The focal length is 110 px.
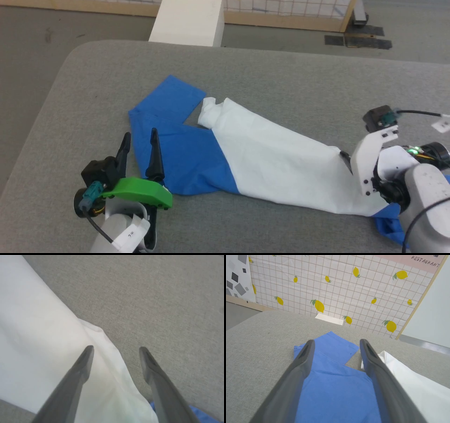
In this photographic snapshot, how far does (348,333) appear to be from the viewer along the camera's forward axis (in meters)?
0.41

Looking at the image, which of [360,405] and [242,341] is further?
[242,341]

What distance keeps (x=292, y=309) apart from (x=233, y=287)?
1.888 ft

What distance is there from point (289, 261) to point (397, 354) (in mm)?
882

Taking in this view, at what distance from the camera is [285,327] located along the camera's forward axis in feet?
1.15

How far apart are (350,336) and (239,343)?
0.30 m

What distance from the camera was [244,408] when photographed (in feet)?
0.54

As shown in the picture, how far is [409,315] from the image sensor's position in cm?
86.4

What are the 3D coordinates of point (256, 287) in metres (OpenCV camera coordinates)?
(-0.683, -0.433, 0.904)

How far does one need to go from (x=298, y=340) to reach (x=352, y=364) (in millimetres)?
156

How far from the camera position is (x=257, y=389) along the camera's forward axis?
19.0cm

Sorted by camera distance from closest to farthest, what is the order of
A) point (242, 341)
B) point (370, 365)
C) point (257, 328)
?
1. point (370, 365)
2. point (242, 341)
3. point (257, 328)

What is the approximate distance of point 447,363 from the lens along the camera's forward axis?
1.296 feet

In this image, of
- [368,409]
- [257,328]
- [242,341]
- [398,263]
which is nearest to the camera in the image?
[368,409]

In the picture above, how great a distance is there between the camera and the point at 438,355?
42.5cm

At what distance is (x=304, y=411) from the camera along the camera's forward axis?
17.8 cm

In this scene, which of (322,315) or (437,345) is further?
(437,345)

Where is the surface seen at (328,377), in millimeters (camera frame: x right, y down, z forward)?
(-18, 79, 234)

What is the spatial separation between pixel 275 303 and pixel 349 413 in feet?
3.46

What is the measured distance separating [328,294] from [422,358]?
71.3 centimetres

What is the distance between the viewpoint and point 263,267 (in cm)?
80.4

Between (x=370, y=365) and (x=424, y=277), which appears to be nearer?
(x=370, y=365)

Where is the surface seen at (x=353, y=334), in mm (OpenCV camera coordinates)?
(54, -17, 407)
